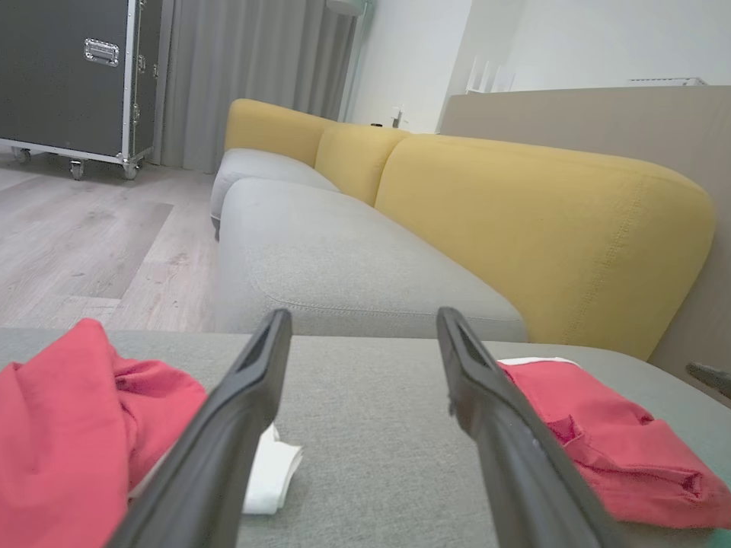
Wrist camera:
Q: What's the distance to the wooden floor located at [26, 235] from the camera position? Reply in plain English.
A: Roughly 49.5 in.
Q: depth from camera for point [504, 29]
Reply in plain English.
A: I'd say 68.7 in.
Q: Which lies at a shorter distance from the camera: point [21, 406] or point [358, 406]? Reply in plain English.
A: Point [21, 406], by the look of it.
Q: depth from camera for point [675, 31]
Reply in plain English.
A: Maybe 43.9 in.
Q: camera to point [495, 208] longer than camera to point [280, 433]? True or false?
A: true
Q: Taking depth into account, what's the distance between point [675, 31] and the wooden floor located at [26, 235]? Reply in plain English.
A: About 87.1 in apart.
